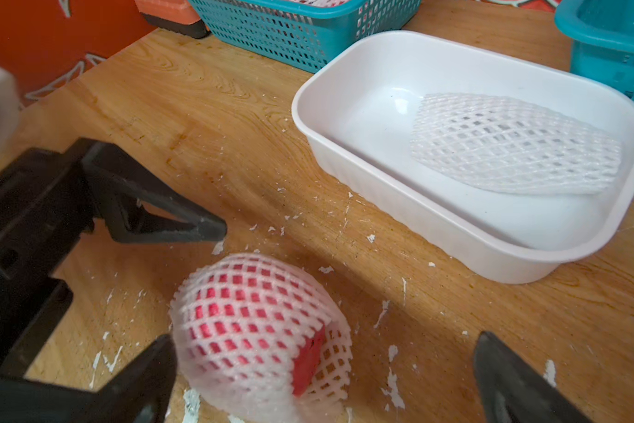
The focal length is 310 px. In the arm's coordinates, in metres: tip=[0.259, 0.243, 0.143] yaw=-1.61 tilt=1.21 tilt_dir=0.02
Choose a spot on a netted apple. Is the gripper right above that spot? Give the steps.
Netted apple: pixel (257, 334)
Spot straight below the gripper: (362, 413)
Error right in the image ≈ -0.031 m
Error up in the image ≈ 0.012 m
Image right, in the arm's axes = (cos(yaw), sin(yaw)) = (cos(-1.61), sin(-1.61)) = (-0.039, -0.999)
Image up, in the arm's axes = (-sin(yaw), cos(yaw)) = (0.999, -0.039)
Move = error right · image right + error up · image up = -0.031 · (-0.039, -0.999) + 0.012 · (0.999, -0.039) = (0.013, 0.031) m
Goal = tip + move = (0.259, 0.243) + (0.013, 0.031) = (0.272, 0.274) m
Length of the move = √(0.013² + 0.031²) = 0.034 m
Lined up (within 0.02 m)? 0.034 ≥ 0.02, so no
